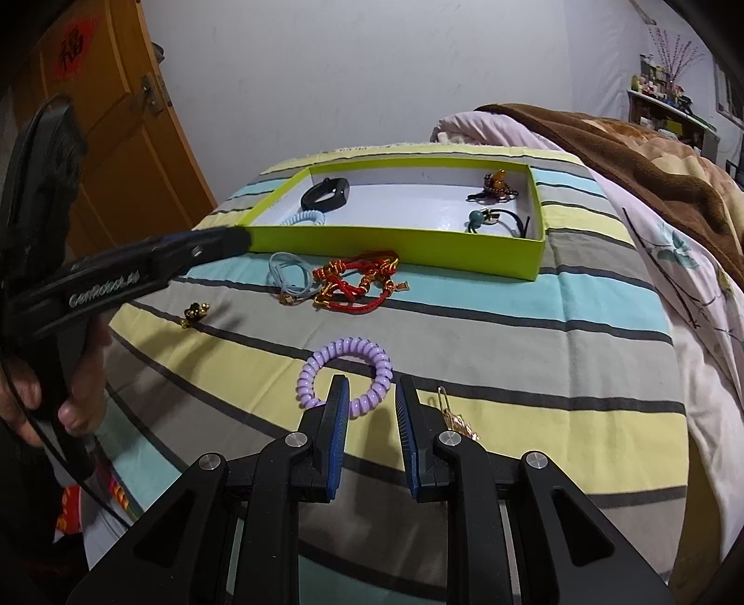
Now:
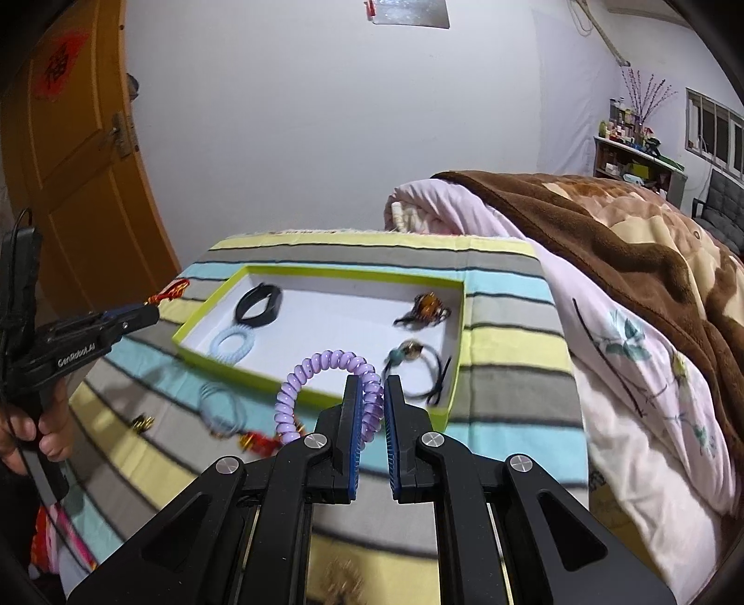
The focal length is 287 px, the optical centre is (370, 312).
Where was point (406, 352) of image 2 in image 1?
[485, 216]
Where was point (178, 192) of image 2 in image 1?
[214, 146]
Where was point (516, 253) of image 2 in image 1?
[567, 161]
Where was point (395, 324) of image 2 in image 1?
[469, 199]
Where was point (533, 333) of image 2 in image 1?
[596, 214]
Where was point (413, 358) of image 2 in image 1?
[492, 222]
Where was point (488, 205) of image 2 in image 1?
[532, 131]
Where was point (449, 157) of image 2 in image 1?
[486, 102]
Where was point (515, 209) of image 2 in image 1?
[558, 136]
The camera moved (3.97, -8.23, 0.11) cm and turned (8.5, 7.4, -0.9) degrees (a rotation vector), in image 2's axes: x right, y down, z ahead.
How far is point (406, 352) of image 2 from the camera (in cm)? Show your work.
In image 1: (485, 216)
Lens distortion: too large to triangulate
Estimated depth ≈ 24.7 cm
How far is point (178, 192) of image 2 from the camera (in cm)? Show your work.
In image 1: (214, 146)
Lens distortion: too large to triangulate
Estimated depth ≈ 105.2 cm
